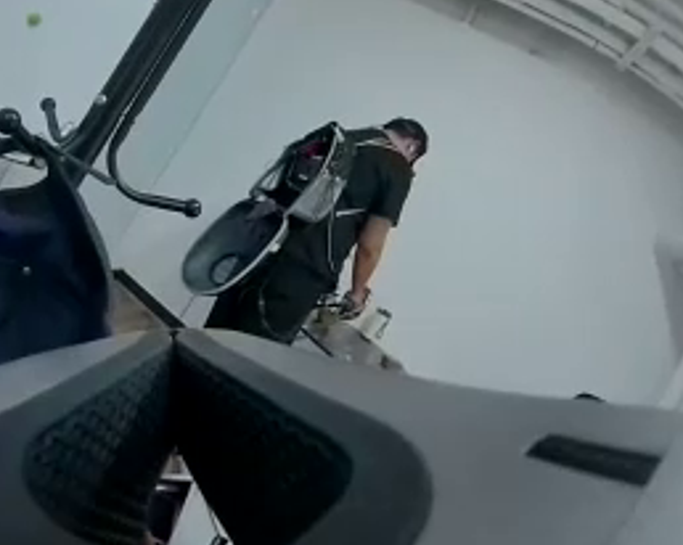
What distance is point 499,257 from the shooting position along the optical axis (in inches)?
90.63

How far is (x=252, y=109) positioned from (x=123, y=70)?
1.940m

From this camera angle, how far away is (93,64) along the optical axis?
28.71 inches

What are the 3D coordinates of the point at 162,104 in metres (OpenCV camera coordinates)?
(-0.816, -0.778, 1.639)

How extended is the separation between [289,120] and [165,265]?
1080mm

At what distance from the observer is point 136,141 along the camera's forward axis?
5.359ft

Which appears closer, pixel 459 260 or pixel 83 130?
pixel 83 130

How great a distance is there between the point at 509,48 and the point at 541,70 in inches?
8.85

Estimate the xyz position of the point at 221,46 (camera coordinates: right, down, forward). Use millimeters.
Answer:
(-569, -1167, 1792)

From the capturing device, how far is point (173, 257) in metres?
2.110

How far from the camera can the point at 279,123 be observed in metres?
2.104

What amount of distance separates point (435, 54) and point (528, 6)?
57.2 centimetres

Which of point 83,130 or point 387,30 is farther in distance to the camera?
point 387,30

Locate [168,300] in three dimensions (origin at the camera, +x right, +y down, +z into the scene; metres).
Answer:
(-0.929, 0.193, 2.134)

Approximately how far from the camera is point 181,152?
2.050 metres

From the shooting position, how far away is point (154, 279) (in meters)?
2.111

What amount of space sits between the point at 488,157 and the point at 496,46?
2.196 feet

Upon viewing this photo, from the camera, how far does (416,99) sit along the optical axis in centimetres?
218.4

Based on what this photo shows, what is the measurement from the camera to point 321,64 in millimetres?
2099

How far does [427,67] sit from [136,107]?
221.6 centimetres
